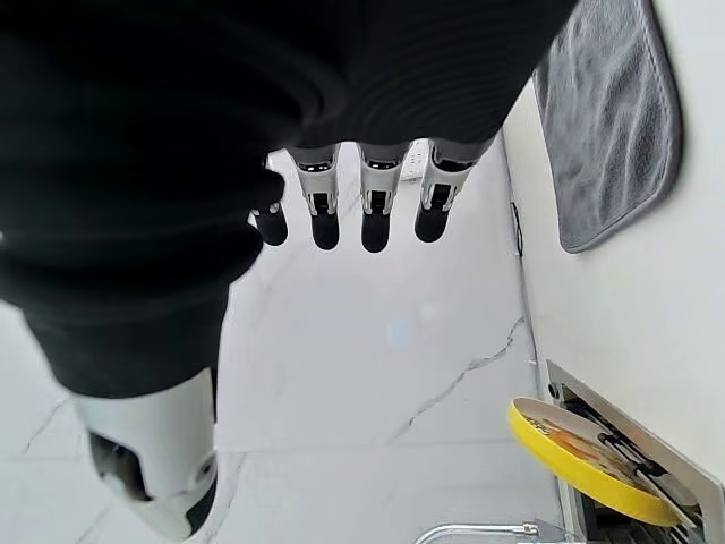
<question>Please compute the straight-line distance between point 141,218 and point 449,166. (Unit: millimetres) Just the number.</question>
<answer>102</answer>
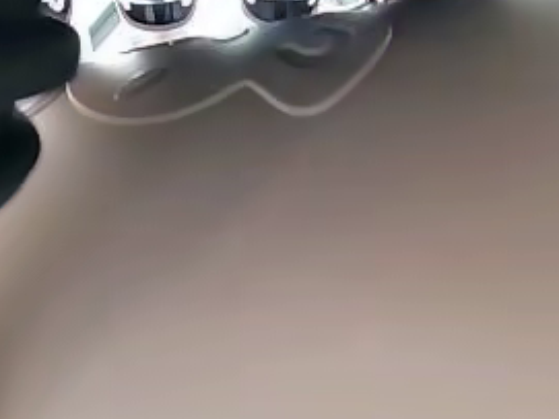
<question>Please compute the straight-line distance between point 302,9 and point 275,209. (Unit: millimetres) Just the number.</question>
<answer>41</answer>
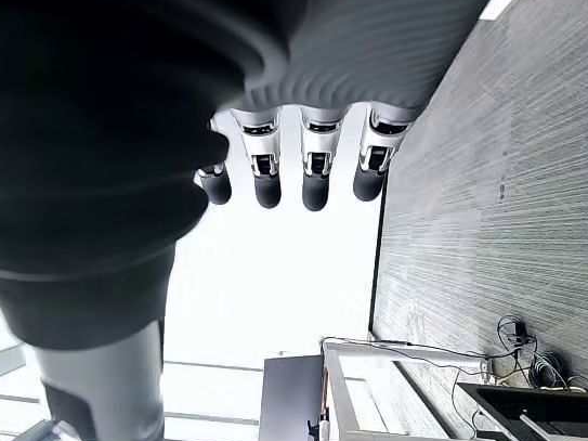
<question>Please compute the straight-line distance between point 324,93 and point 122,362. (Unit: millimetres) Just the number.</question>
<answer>70</answer>
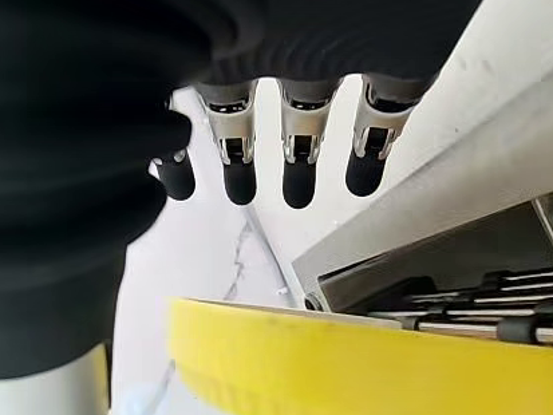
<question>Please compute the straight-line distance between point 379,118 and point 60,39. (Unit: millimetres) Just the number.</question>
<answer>93</answer>
